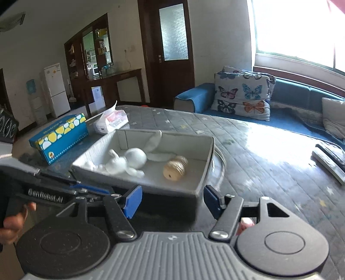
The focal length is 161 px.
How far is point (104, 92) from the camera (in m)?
2.961
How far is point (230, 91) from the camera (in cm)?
148.9
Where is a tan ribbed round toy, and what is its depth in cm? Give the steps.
Location: (175, 168)
Edges: (165, 165), (185, 170)
Span in the image = √((185 - 165)² + (170 - 165)²) = 21 px
Actual span ≈ 4.4 cm
Depth = focal length · actual span / span in the image = 161 · 4.4 / 21 = 33.7 cm
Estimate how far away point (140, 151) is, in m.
0.367
